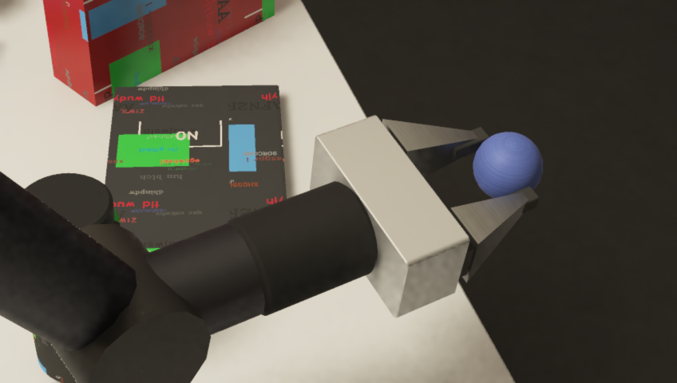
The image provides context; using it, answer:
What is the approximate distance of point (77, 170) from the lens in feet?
3.005

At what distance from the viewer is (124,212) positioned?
2.823ft

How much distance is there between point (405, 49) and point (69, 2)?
1.690m

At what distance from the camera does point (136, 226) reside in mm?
850

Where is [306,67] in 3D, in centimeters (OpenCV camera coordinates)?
(-2.9, -11.0, 103.2)

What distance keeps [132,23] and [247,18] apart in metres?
0.136

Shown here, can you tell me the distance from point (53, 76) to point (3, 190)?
0.562 metres

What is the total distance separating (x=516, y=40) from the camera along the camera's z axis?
8.576 feet

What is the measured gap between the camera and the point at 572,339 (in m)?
1.950

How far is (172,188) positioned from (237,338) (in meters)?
0.148

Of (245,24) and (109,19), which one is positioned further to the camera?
(245,24)

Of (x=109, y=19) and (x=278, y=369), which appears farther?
(x=109, y=19)

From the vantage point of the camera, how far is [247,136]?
93.3 centimetres

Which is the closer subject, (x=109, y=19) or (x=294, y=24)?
(x=109, y=19)

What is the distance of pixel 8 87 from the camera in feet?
3.256

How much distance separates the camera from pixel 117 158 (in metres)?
0.906

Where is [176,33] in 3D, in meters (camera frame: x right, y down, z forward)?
(-0.140, -0.135, 1.004)
